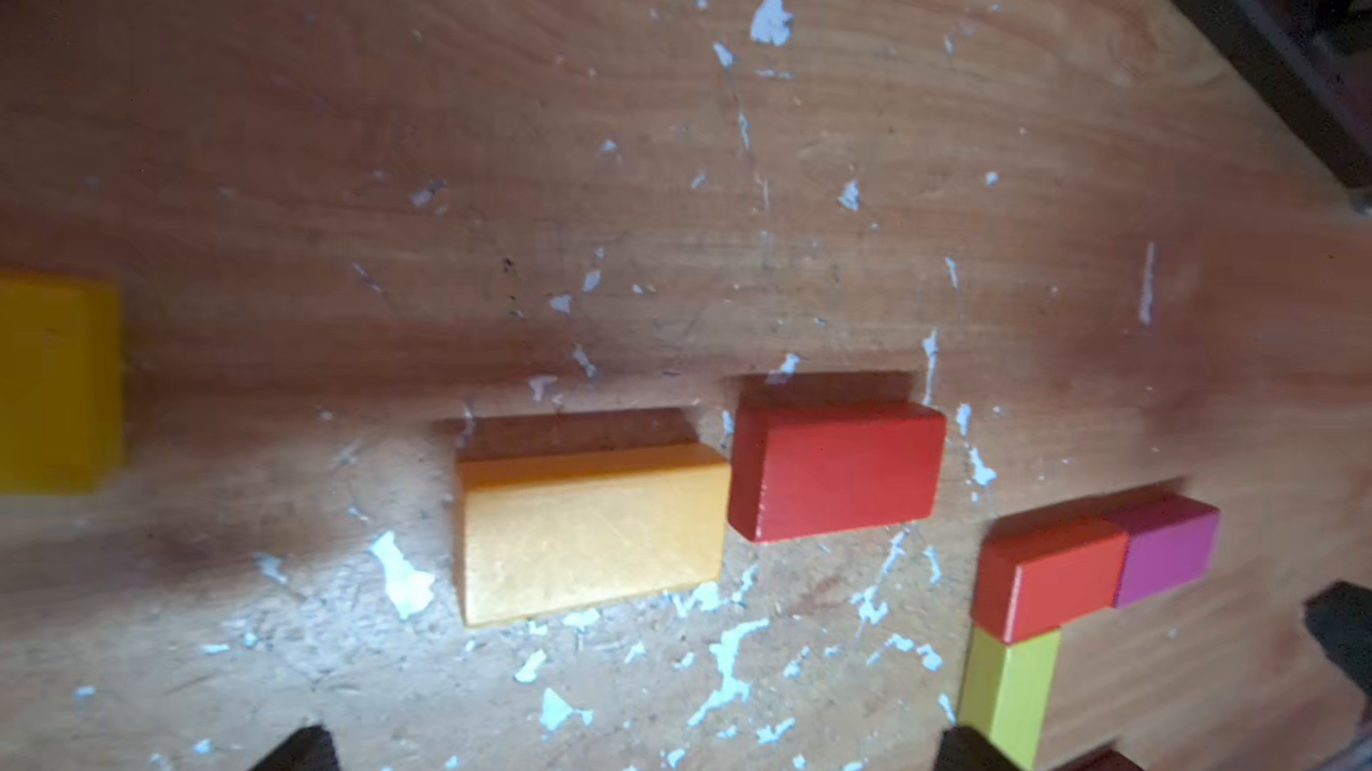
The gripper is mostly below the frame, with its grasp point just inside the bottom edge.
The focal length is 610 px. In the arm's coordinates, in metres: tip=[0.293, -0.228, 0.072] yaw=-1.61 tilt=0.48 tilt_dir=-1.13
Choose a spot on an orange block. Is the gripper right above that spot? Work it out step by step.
Orange block: pixel (592, 529)
Spot straight below the gripper: (556, 623)
Offset right in the picture ≈ 0.008 m
Offset up in the picture ≈ 0.018 m
Picture right, in the arm's axes = (cos(yaw), sin(yaw)) = (cos(-1.61), sin(-1.61)) = (-0.039, -0.999)
Picture up, in the arm's axes = (-sin(yaw), cos(yaw)) = (0.999, -0.039)
Move = offset right × picture right + offset up × picture up = 0.008 × (-0.039, -0.999) + 0.018 × (0.999, -0.039) = (0.018, -0.009) m
Goal = tip + move = (0.293, -0.228) + (0.018, -0.009) = (0.311, -0.237) m
Length of the move = √(0.018² + (-0.009)²) = 0.02012 m
Lined up (within 0.02 m)? 0.02012 ≥ 0.02, so no
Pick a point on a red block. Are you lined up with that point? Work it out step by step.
Red block: pixel (837, 471)
Spot straight below the gripper: (556, 623)
Offset right in the picture ≈ 0.074 m
Offset up in the picture ≈ 0.021 m
Picture right, in the arm's axes = (cos(yaw), sin(yaw)) = (cos(-1.61), sin(-1.61)) = (-0.039, -0.999)
Picture up, in the arm's axes = (-sin(yaw), cos(yaw)) = (0.999, -0.039)
Move = offset right × picture right + offset up × picture up = 0.074 × (-0.039, -0.999) + 0.021 × (0.999, -0.039) = (0.018, -0.075) m
Goal = tip + move = (0.293, -0.228) + (0.018, -0.075) = (0.311, -0.303) m
Length of the move = √(0.018² + (-0.075)²) = 0.077 m
Lined up (within 0.02 m)? 0.077 ≥ 0.02, so no
